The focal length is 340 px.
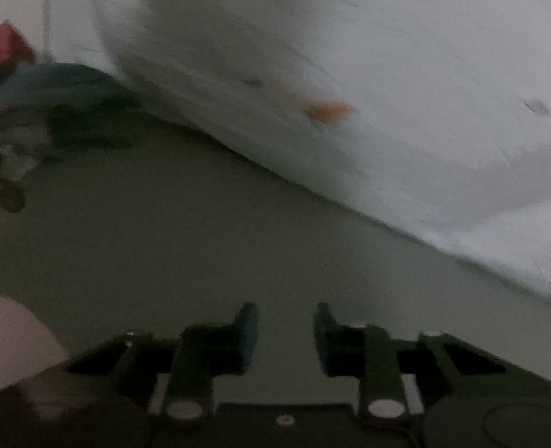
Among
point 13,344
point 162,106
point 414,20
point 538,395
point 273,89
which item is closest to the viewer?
point 538,395

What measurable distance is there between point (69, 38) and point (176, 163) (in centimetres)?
44.3

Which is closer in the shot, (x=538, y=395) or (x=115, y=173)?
(x=538, y=395)

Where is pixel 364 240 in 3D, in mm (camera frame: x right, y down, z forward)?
(138, 26, 521)

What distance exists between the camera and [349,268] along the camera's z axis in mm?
468

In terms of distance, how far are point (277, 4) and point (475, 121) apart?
32.3cm

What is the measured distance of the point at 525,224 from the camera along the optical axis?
452 mm

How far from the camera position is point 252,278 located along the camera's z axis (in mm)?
412

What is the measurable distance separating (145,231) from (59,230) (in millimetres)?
119

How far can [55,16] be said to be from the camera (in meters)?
0.57

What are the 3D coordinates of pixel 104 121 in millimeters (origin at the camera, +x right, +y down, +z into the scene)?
(-299, -178, 530)

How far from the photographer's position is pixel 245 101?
0.51 metres

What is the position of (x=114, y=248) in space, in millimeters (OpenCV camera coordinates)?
(-198, 29, 390)

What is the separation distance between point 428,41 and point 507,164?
20.8 cm

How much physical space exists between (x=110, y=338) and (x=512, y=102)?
0.56 metres

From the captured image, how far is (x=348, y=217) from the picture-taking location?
558 mm

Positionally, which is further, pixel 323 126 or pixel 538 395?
pixel 323 126

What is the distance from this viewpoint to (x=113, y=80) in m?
0.56

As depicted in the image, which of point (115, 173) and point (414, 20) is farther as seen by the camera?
point (115, 173)

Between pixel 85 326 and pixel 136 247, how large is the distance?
12.6cm

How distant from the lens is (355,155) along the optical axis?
1.620 ft

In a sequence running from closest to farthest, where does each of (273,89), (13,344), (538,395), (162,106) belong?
1. (538,395)
2. (13,344)
3. (273,89)
4. (162,106)

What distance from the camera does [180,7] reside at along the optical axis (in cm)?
46.7
